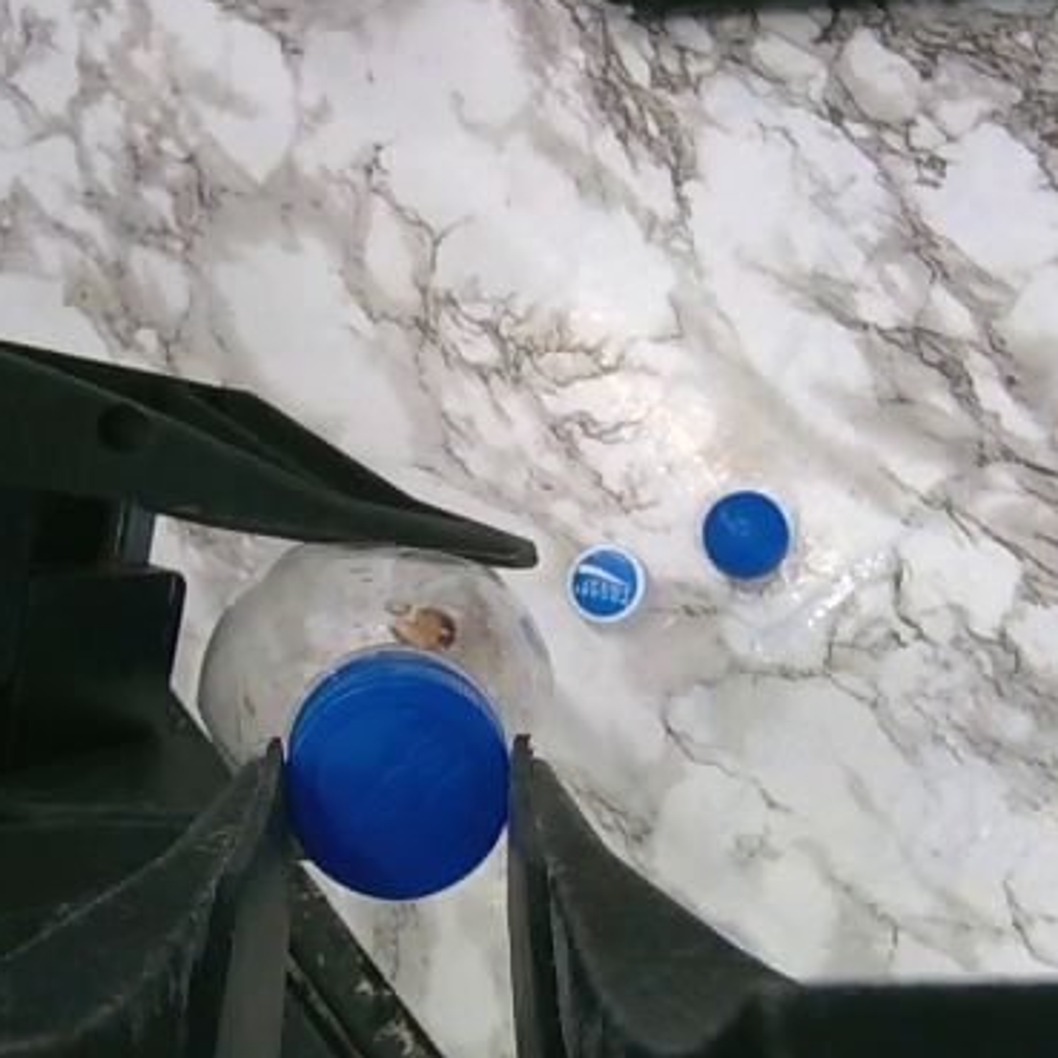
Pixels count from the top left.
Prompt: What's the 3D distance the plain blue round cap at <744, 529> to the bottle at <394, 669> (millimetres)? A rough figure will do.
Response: 282 millimeters

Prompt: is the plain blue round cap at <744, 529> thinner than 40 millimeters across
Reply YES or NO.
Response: YES

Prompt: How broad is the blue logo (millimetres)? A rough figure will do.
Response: It's about 27 millimeters across.

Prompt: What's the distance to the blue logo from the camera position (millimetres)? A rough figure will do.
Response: It's 411 millimeters away.

